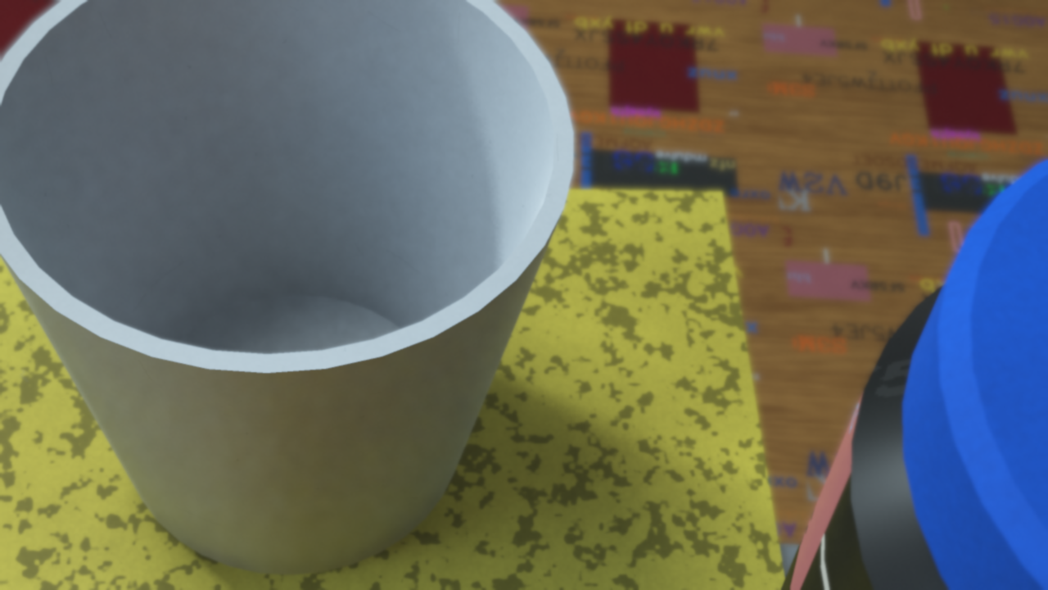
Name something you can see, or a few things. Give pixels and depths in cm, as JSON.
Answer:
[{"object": "cup", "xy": [281, 246], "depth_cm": 30.6}]

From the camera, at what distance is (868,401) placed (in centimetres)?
14.8

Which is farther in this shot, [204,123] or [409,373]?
[204,123]

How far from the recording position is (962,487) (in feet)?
0.41

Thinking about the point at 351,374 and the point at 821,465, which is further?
the point at 821,465

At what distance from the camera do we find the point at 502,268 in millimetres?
227

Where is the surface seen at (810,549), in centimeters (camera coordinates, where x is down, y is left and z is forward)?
(2.4, -2.7, 15.8)

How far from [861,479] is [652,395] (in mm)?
169

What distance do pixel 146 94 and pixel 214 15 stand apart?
1.7 cm

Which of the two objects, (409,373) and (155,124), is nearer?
(409,373)

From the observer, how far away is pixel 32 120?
0.817ft

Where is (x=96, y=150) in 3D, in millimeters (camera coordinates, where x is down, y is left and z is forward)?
(-23, 69, 268)

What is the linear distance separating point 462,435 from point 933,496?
0.15 metres

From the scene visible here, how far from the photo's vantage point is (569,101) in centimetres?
135.2

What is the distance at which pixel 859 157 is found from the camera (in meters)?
1.34

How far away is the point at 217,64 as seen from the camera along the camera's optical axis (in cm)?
27.6

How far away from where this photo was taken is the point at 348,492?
254 millimetres

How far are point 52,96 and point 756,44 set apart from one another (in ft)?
3.95
